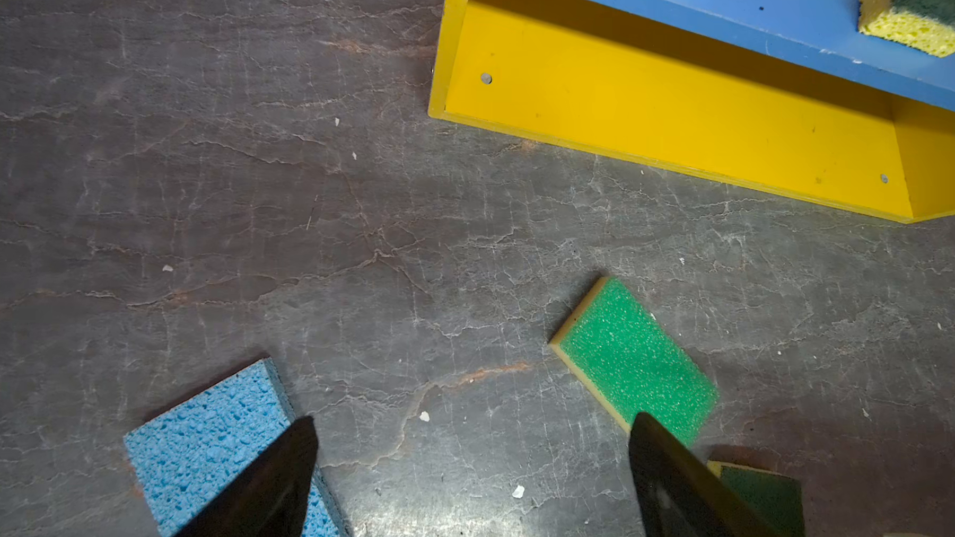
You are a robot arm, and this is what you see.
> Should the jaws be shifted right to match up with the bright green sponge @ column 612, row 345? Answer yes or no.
yes
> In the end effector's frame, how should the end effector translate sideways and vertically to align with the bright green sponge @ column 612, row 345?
right by 10.1 cm; down by 9.9 cm
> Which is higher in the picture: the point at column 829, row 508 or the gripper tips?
the gripper tips
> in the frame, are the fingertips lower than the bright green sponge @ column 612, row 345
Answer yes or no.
yes
